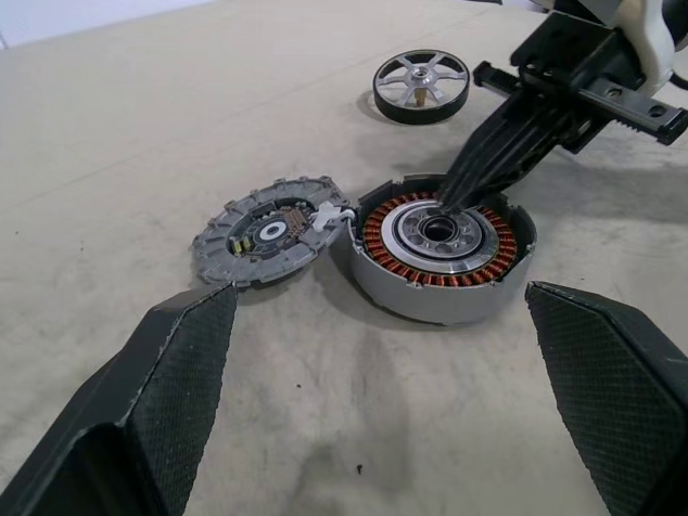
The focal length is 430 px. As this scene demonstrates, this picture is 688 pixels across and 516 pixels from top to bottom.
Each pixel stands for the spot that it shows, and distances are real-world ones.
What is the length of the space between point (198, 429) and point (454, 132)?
0.312 m

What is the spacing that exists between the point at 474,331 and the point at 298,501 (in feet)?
0.347

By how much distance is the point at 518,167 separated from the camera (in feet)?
0.674

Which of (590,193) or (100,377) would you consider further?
(590,193)

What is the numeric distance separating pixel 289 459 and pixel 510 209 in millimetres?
156

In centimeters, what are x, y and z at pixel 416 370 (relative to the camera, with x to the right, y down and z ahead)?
(3.2, 4.9, 18.4)

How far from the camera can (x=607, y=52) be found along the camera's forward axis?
0.177m

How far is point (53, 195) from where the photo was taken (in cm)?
30.4

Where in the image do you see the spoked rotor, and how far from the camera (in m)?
(420, 86), 0.335 m

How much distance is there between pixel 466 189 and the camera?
20.9 centimetres

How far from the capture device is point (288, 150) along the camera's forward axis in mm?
330

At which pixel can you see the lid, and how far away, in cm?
(269,228), 24.2 cm

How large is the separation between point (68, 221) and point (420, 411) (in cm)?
25.5

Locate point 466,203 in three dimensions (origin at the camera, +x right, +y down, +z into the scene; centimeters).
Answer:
(6.2, -2.7, 21.2)

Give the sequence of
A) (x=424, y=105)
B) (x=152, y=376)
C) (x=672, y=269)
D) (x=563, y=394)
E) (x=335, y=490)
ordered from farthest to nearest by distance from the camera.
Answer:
(x=424, y=105) > (x=672, y=269) > (x=335, y=490) > (x=563, y=394) > (x=152, y=376)

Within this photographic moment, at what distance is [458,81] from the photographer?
0.358 metres

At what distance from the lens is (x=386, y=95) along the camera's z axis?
1.221 ft

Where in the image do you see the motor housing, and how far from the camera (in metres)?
[438, 248], 0.201 metres

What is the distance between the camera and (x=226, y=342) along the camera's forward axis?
0.321 feet

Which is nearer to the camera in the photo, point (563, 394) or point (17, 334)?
point (563, 394)
